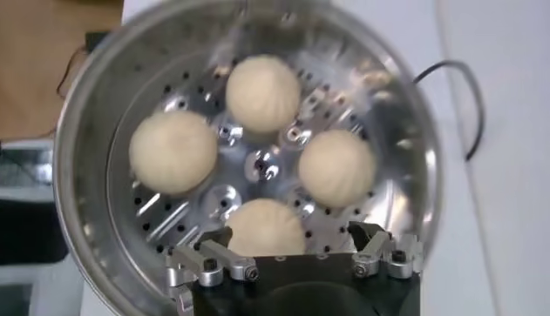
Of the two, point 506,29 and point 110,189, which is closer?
point 110,189

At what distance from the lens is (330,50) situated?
0.985 ft

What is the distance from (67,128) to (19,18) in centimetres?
155.2

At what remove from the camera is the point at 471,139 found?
48.3cm

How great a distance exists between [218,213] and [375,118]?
184 millimetres

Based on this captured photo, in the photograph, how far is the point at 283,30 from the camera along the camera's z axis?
30.2cm

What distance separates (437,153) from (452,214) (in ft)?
0.971

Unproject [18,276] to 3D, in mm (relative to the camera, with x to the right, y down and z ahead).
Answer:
(-682, 316, 754)

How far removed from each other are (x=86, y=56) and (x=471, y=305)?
1553mm

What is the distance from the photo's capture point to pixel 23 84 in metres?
1.178

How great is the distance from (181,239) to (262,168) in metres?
0.102

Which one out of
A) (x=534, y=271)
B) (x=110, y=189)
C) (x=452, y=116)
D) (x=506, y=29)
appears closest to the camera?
(x=110, y=189)

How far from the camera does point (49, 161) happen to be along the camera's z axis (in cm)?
88.6

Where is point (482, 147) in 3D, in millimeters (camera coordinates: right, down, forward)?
(338, -17, 462)

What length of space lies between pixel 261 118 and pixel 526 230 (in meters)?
0.411

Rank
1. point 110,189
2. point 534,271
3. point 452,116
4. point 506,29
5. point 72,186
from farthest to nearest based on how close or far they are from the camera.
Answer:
point 452,116, point 506,29, point 534,271, point 110,189, point 72,186

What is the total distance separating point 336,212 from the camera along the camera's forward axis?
11.44 inches

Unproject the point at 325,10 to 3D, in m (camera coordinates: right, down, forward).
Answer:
(0.046, -0.135, 0.264)

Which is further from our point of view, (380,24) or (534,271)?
(380,24)

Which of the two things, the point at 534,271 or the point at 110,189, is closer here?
the point at 110,189

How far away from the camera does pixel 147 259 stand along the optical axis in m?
0.247

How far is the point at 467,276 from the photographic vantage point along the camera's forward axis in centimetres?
45.3

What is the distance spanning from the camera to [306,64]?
329 millimetres
